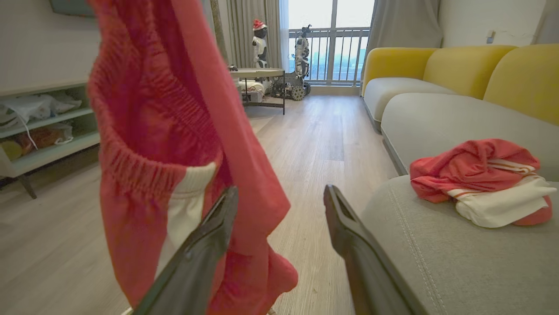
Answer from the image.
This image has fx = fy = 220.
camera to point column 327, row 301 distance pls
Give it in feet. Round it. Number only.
2
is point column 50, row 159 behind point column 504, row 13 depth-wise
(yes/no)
No.
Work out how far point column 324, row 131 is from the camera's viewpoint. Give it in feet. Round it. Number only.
6
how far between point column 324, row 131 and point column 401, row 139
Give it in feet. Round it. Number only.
3
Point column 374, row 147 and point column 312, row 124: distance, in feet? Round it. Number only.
2
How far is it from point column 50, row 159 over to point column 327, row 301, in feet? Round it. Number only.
5
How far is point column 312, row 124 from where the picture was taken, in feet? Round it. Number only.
7
